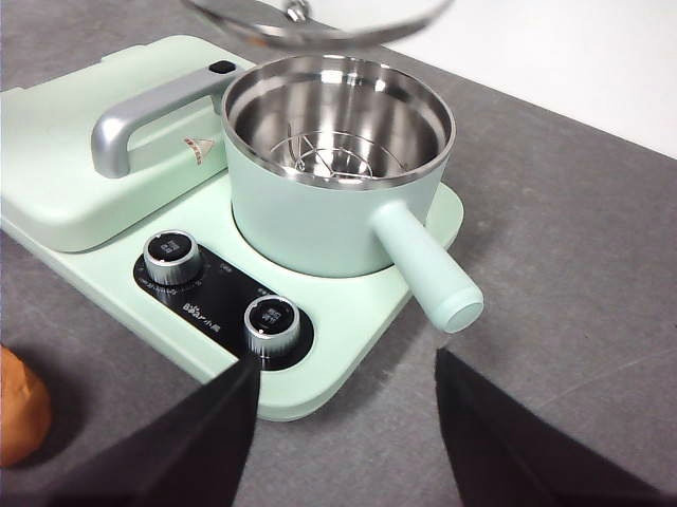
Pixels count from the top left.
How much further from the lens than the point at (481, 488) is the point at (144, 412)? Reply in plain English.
The depth offset of the point at (144, 412) relative to the point at (481, 488) is 21.9 cm.
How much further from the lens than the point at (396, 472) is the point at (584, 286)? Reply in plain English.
The depth offset of the point at (584, 286) relative to the point at (396, 472) is 12.9 cm.
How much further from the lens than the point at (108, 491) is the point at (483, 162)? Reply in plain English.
The depth offset of the point at (483, 162) relative to the point at (108, 491) is 48.6 cm.
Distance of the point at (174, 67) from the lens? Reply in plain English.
The depth of the point at (174, 67) is 44.5 cm.
